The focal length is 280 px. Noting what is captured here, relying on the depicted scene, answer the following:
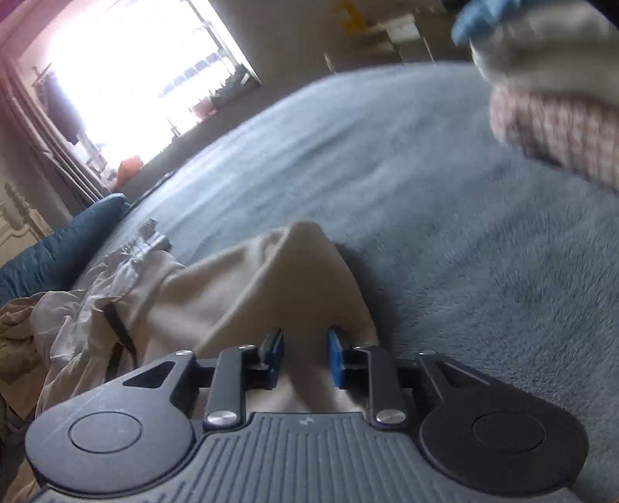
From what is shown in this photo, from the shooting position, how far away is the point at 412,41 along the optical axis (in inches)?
42.42

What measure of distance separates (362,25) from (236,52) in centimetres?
95.0

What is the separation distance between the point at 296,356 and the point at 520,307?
11.2cm

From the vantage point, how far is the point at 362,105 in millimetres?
477

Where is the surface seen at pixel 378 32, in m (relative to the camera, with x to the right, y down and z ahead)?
(0.411, -1.344, 1.228)

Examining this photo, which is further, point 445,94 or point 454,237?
point 445,94

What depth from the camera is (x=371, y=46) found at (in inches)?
54.87

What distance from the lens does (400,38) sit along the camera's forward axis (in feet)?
3.73

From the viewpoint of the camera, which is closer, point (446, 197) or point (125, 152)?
point (446, 197)

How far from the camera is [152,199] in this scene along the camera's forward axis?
103.1 centimetres

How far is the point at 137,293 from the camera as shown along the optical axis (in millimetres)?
274

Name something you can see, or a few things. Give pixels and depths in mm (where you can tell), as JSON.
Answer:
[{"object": "checked cloth", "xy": [560, 135]}, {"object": "beige sweatshirt", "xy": [270, 286], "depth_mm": 171}, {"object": "dark blue pillow", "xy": [65, 243], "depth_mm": 869}]

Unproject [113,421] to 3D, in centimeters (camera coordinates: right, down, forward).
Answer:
(-4.2, 3.4, 4.6)

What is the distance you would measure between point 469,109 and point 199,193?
54.0 centimetres

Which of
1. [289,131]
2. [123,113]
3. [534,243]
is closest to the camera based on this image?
[534,243]

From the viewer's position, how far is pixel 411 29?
100.6 cm

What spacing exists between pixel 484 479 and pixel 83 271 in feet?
4.10

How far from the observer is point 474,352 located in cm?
11.1
